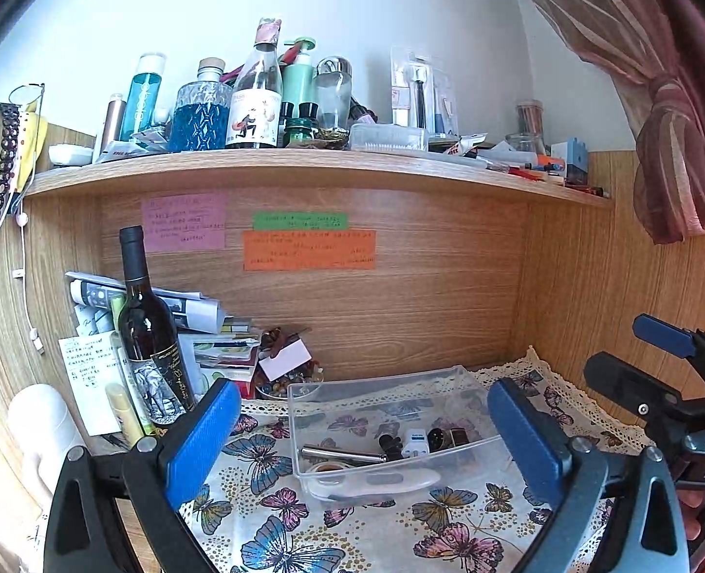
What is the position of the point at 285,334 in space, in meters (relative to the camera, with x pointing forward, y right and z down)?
(0.429, -0.099, 0.069)

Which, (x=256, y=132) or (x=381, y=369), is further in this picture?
(x=381, y=369)

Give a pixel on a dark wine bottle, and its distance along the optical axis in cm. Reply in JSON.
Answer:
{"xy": [148, 332], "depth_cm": 25.3}

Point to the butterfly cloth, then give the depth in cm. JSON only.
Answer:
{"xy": [344, 541], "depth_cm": 21.0}

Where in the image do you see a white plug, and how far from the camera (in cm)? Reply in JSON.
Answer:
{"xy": [416, 440], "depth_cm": 31.3}

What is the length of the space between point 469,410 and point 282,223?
16.11 inches

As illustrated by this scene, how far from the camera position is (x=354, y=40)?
39.1cm

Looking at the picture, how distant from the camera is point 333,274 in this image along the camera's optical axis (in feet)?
1.56

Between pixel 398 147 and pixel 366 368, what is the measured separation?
0.40 m

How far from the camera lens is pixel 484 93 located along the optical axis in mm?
457

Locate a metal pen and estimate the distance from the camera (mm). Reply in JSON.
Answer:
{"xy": [340, 454], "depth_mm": 322}

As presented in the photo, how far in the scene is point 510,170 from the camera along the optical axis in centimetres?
27.9

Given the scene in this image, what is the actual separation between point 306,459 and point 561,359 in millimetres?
453

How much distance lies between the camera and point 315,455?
0.32 meters

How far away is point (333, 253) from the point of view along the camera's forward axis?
0.47 m

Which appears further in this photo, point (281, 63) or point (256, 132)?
point (281, 63)

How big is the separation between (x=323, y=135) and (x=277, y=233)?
0.689ft

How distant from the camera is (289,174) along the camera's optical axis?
0.28 m

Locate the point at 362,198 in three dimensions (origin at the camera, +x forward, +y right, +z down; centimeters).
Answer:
(45.2, 1.6, -13.7)

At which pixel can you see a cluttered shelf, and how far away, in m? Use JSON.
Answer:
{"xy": [315, 166], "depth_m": 0.225}

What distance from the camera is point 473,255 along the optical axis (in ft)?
1.70

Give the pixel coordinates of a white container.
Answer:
(38, 428)

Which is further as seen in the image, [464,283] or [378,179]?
[464,283]
